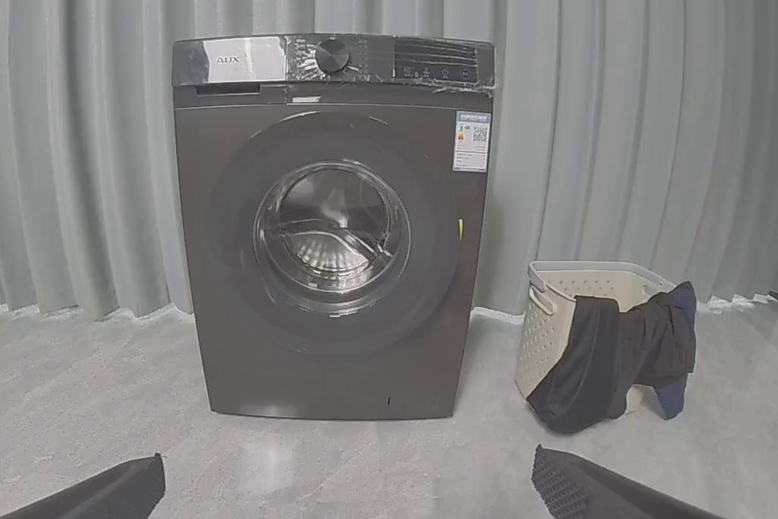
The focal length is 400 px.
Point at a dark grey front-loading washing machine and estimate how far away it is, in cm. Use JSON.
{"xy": [333, 159], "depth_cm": 70.1}
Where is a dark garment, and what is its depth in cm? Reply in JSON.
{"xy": [616, 349], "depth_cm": 74.1}
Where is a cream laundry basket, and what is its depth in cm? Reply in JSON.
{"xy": [631, 281], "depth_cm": 97.0}
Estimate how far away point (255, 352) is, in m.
0.84
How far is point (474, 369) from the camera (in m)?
1.12
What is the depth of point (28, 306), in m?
1.36
